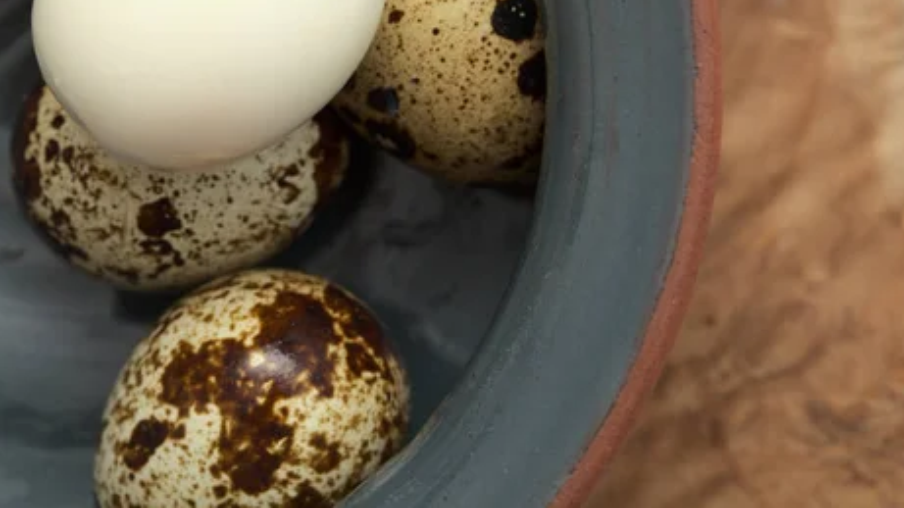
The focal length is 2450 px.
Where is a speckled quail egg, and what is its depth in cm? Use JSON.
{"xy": [171, 204], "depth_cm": 22.9}
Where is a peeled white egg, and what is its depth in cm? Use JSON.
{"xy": [208, 12], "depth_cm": 20.6}
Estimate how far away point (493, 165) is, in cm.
22.8
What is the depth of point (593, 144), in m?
0.209
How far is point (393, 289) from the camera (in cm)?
24.3
